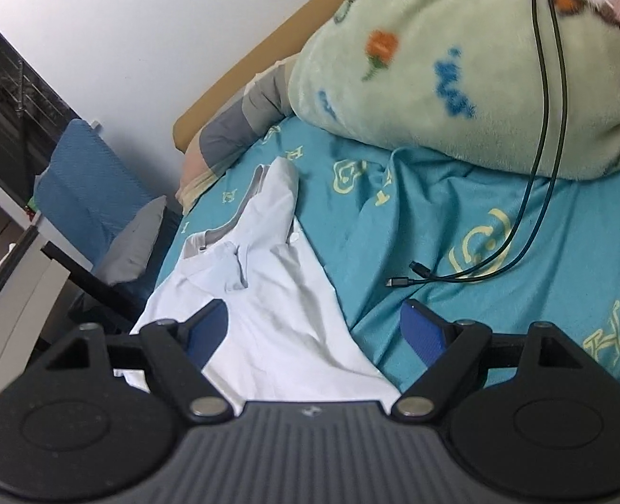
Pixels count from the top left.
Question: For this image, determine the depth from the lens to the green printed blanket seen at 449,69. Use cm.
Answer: ~26.6 cm

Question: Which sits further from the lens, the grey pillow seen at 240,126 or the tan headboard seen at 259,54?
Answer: the tan headboard

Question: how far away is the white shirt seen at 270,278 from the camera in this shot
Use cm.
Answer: ~42.6 cm

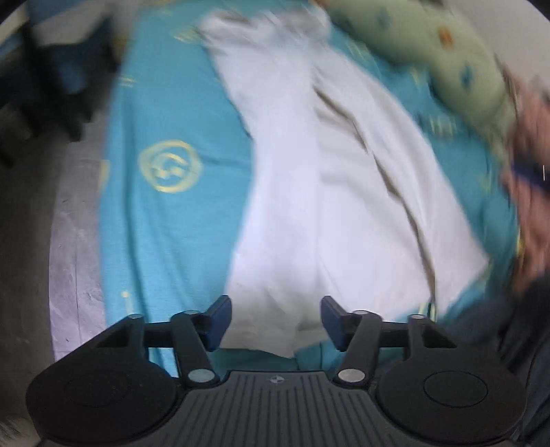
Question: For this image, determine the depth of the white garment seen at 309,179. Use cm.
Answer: ~29.7 cm

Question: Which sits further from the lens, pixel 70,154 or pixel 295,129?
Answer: pixel 70,154

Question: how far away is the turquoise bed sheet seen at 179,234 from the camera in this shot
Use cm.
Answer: ~26.1 cm

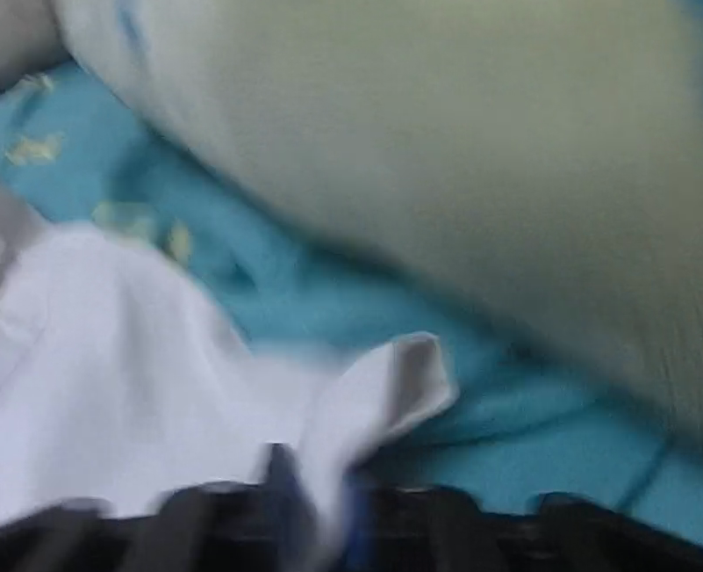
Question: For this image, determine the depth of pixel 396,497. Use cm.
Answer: ~10.0 cm

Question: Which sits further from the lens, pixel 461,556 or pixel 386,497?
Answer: pixel 386,497

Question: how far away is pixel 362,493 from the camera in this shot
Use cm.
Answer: ~10.2 cm

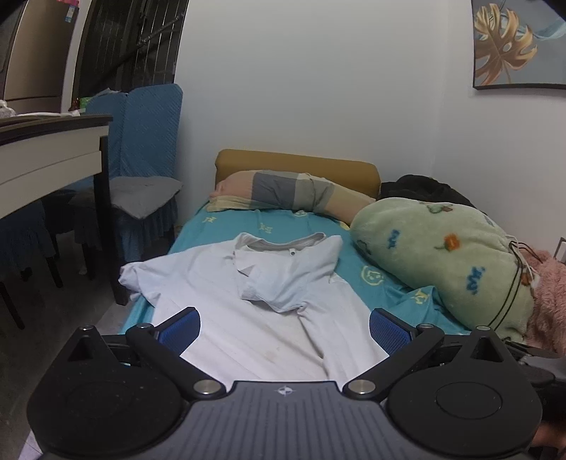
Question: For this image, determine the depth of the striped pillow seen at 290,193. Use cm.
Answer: ~100.2 cm

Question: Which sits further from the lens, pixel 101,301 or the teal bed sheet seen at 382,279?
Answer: pixel 101,301

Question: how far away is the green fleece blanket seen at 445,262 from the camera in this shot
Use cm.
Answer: ~52.8 cm

